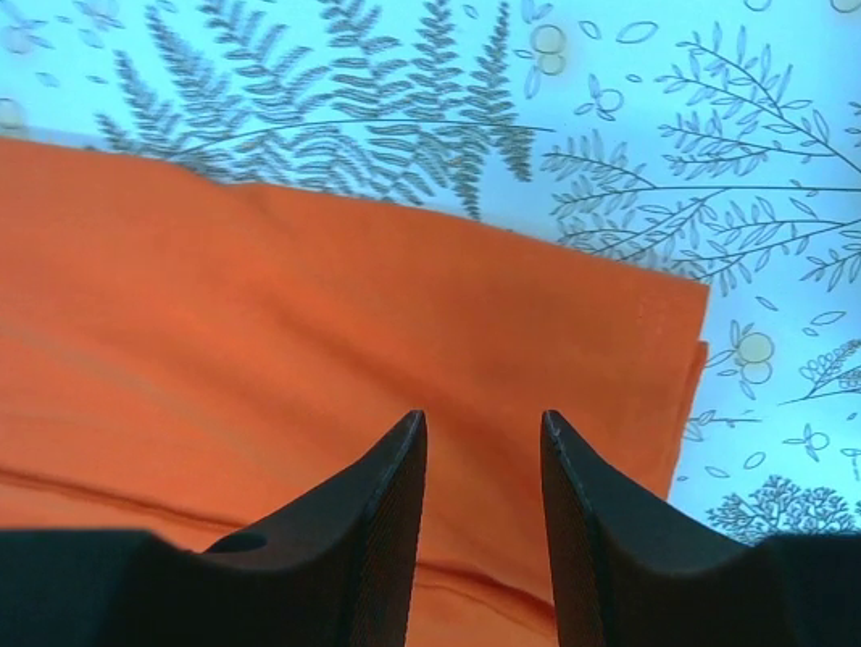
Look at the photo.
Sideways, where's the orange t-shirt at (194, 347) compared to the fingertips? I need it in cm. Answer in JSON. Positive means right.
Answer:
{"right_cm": -9.8}
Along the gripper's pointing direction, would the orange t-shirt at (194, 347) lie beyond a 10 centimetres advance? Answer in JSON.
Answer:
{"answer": false}
